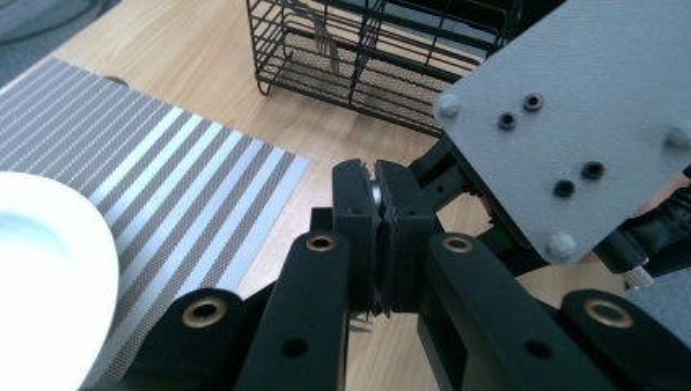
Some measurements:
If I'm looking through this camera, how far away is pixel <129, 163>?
12.3 in
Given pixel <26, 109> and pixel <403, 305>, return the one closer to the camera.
pixel <403, 305>
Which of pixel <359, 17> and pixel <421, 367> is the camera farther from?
pixel <359, 17>
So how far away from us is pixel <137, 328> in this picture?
9.8 in
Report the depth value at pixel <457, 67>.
16.2 in
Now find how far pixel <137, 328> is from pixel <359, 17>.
16.1 in
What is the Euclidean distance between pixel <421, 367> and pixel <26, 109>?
16.4 in
